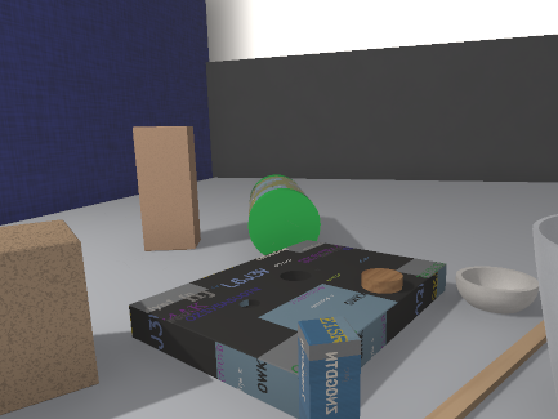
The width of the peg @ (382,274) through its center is 0.026 m.
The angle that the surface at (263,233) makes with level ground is 90°.
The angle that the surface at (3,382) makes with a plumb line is 0°.
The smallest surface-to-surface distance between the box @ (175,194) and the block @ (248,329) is 0.125 m.
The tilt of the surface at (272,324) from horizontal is 0°.
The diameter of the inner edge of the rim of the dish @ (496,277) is 0.045 m.
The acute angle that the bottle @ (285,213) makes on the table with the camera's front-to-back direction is 3°.
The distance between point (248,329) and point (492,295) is 0.164 m.
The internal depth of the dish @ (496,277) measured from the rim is 0.015 m.
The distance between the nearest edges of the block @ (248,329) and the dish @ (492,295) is 0.010 m.
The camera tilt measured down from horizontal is 10°.
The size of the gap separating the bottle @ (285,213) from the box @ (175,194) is 0.058 m.
